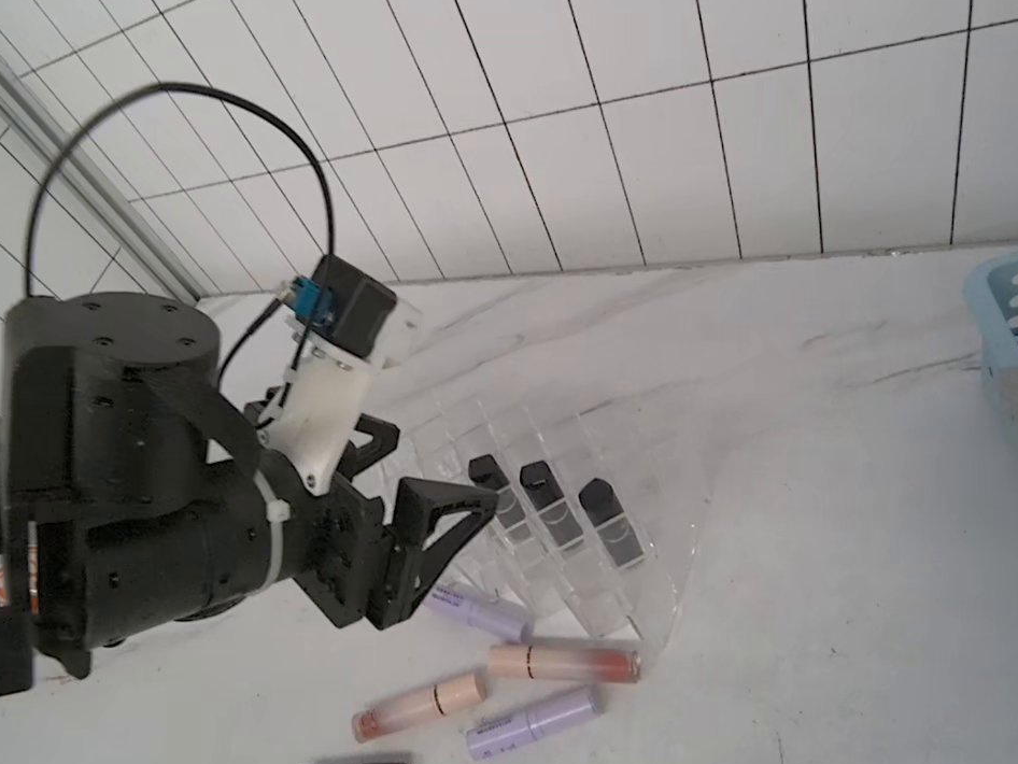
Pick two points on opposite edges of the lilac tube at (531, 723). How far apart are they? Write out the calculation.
Physical size: about 8.3 cm
Opposite edges: (468, 748), (597, 698)
Size in the image = sqrt((597 - 468)^2 + (748 - 698)^2) = 138 px
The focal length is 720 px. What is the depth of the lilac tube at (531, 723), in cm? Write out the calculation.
Depth = focal length * physical size / size in the image = 720 * 8.3 / 138 = 43.3 cm
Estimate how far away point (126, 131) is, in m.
0.766
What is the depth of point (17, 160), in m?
0.801
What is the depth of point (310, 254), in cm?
80.7
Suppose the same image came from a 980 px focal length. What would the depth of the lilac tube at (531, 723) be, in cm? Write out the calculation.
Depth = focal length * physical size / size in the image = 980 * 8.3 / 138 = 58.9 cm
